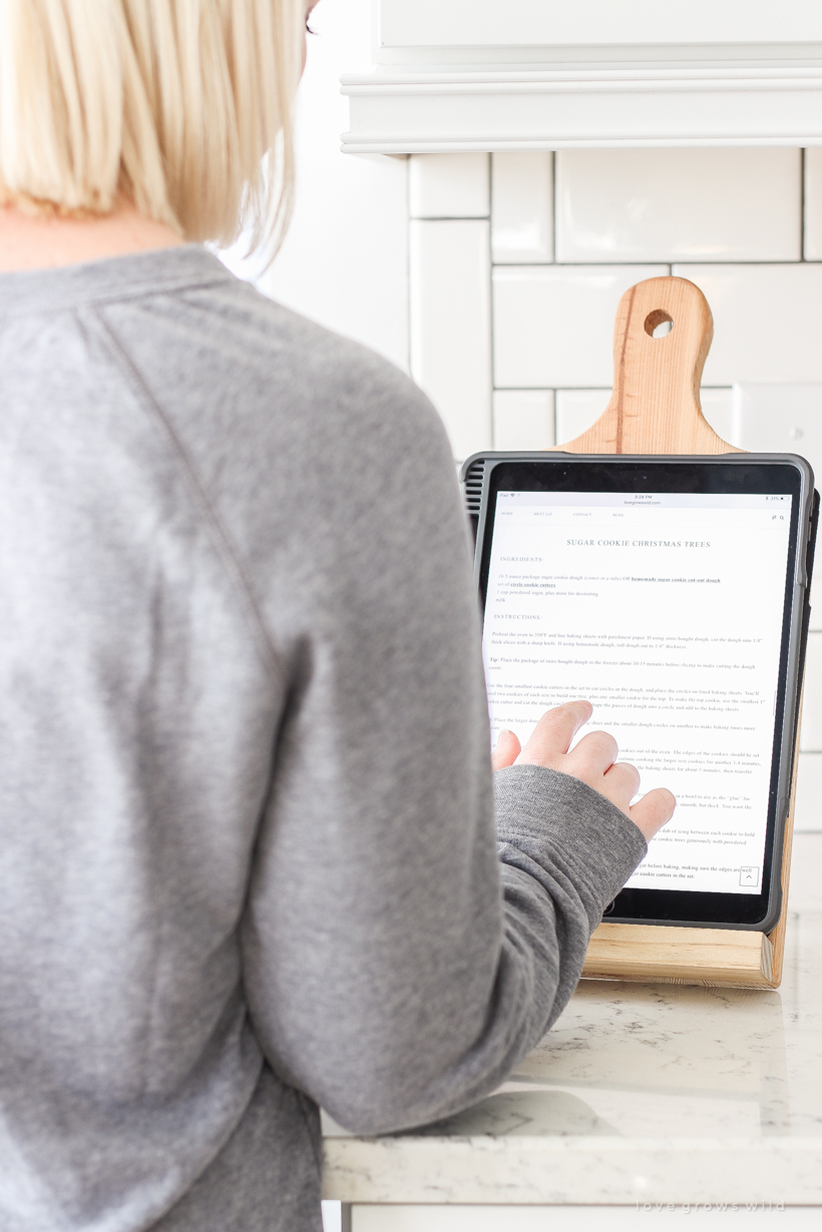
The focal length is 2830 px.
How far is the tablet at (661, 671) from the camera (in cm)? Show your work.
Edges: (640, 457), (643, 924)
Actual size ~ 24.2 cm
Size in pixels = sqrt((643 - 640)**2 + (924 - 457)**2) = 467 px
Distance from the camera = focal length * actual size / size in pixels = 2830 * 24.2 / 467 = 146.7 cm
